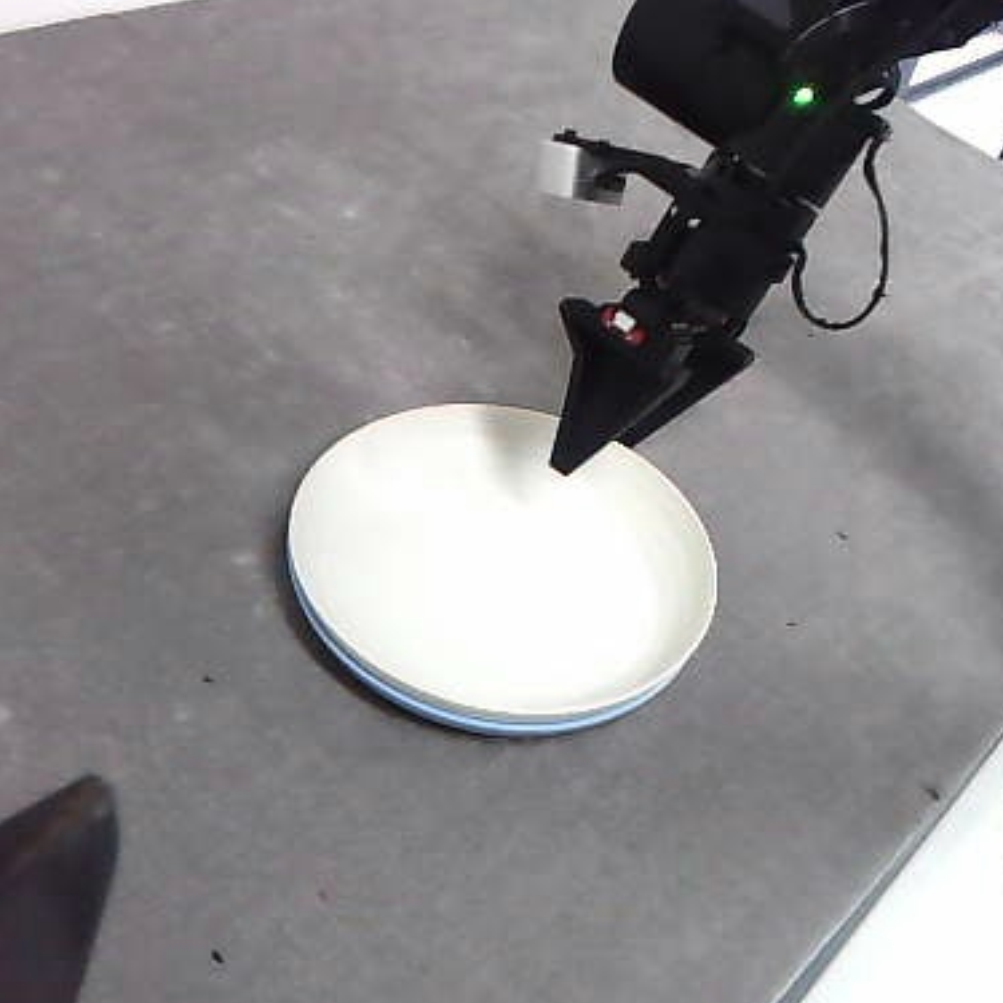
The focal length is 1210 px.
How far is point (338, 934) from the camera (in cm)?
45.4
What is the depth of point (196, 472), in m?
0.60
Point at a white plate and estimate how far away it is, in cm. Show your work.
Pixel: (525, 597)
Endpoints: (292, 568), (715, 568)
Size in the image = 715 − 292 = 423 px
Actual size ≈ 20.4 cm
Distance from the camera = focal length × actual size ÷ size in the image = 1210 × 20.4 ÷ 423 = 58.4 cm
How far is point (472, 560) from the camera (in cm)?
58.8
